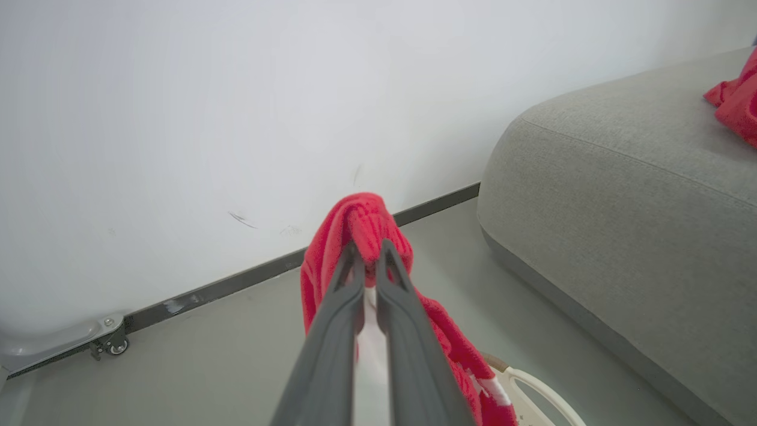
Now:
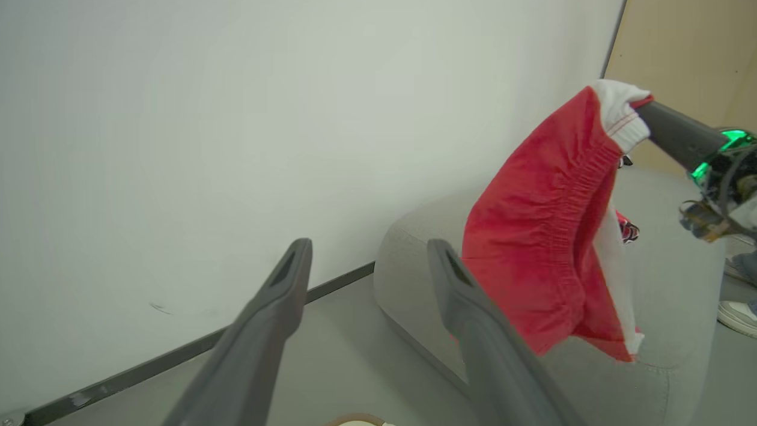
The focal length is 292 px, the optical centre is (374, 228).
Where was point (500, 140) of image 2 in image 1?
[656, 23]
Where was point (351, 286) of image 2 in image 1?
[442, 212]
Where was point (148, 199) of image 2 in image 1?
[215, 89]
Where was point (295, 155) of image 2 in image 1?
[383, 32]
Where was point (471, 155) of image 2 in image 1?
[614, 43]
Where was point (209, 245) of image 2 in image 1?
[287, 151]
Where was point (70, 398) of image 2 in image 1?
[164, 304]
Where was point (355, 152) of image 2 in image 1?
[459, 30]
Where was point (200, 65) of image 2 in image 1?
out of view
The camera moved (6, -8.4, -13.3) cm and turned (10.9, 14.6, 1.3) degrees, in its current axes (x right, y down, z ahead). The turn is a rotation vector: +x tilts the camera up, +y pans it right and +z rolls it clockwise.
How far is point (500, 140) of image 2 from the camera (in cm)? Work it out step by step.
In image 1: (656, 23)
Lens distortion: too large to triangulate
Depth by eye: about 126.5 cm
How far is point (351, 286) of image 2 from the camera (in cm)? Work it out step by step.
In image 1: (442, 212)
Lens distortion: small
Without the rotation = (442, 212) rotated by (-10.9, -14.6, -1.3) degrees = (367, 267)
Parallax in y = 267 - 286 = -19 px
Pixels from centre = 267 - 228 = 39 px
Depth = (focal length * move down - pixels from centre * move ahead) / parallax = (292 * (-8.4) - 39 * (-13.3)) / (-19) = (-2452.8 - (-518.7)) / (-19) = -1934.1 / (-19) = 101.8 cm
